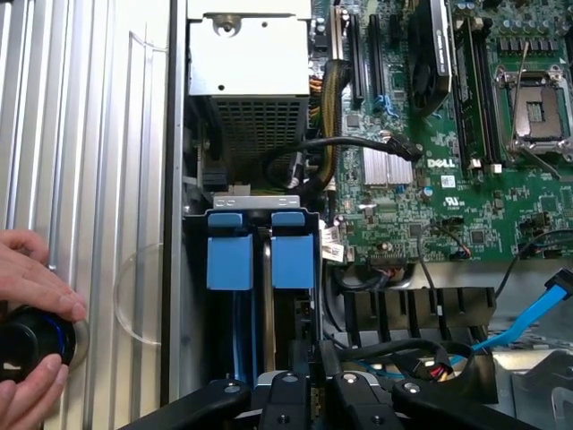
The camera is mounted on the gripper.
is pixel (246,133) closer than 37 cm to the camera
yes
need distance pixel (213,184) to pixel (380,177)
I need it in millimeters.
It comes to 178 mm.
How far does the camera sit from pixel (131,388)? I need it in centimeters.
Approximately 31.4 cm.
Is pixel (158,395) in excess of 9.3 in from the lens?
yes
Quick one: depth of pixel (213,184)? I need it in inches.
About 7.8 in.
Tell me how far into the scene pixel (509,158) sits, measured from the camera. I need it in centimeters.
Roughly 33.7 cm from the viewpoint.
